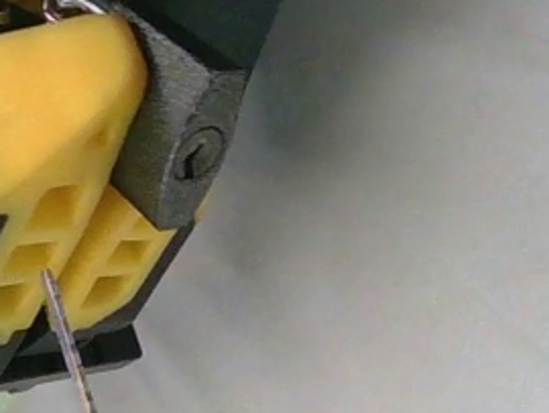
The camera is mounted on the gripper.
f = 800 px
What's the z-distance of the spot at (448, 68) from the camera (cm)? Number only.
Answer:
18.5
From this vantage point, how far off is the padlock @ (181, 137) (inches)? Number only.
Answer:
5.3
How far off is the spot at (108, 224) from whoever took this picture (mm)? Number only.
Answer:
150
